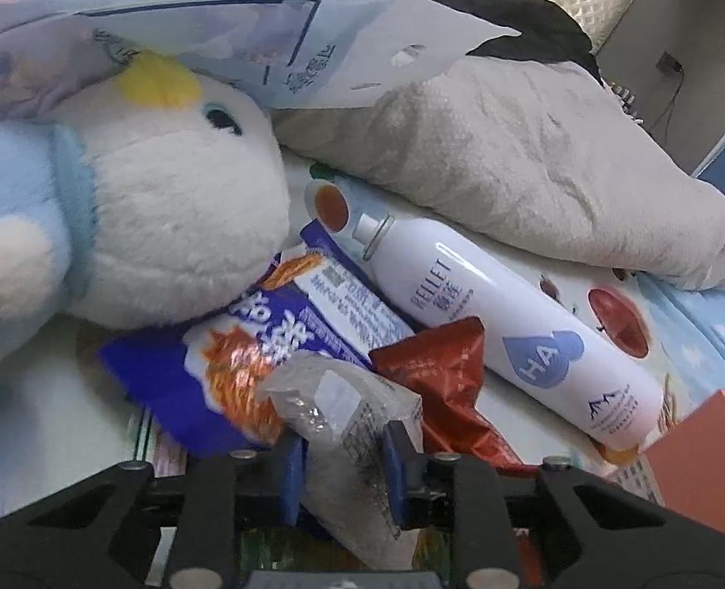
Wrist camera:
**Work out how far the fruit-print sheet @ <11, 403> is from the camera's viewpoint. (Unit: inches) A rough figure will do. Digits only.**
7

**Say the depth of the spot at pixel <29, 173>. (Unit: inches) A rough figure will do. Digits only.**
5

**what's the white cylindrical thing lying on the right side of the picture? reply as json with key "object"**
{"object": "spray can"}

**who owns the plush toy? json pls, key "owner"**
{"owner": "can't tell from the photo"}

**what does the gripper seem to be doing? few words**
picking up a clear plastic packet

